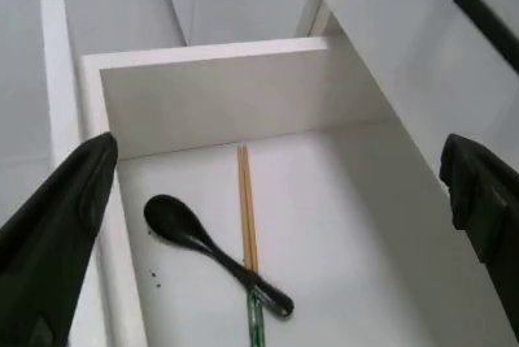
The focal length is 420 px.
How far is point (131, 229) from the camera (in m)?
0.419
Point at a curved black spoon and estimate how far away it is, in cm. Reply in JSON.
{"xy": [171, 220], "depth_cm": 40.8}
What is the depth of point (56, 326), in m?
0.084
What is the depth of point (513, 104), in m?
0.229
